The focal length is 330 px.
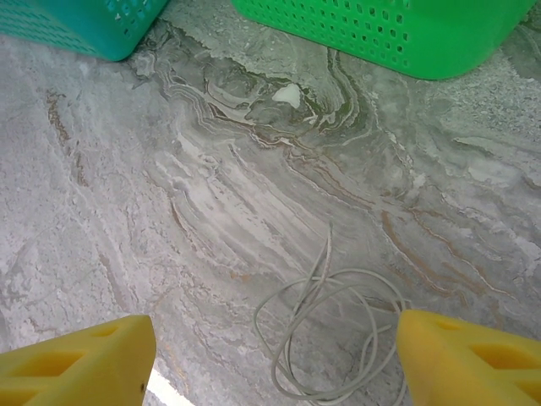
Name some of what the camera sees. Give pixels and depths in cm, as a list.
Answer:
- table (128, 212): 22.7 cm

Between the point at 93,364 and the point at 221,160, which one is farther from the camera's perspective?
the point at 221,160

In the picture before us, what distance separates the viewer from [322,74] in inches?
9.01

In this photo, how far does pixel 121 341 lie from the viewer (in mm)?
76

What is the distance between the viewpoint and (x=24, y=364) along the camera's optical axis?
0.067 meters

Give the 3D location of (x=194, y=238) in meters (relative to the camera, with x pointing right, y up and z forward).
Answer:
(-0.048, -0.022, 0.207)

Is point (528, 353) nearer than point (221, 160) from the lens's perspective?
Yes

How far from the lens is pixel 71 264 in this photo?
0.223 meters

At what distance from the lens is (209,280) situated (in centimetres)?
19.4

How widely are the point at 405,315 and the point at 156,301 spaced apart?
15.4 centimetres

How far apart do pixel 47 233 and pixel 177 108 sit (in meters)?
0.131

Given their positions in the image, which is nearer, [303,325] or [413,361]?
[413,361]

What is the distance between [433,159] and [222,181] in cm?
12.8

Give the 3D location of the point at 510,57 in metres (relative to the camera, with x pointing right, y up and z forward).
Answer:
(0.145, 0.088, 0.198)

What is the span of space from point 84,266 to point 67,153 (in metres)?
0.101

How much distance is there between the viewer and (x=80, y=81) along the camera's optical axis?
0.958 feet

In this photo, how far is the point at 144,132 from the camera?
0.820ft

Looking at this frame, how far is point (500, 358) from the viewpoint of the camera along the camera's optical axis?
0.236 feet
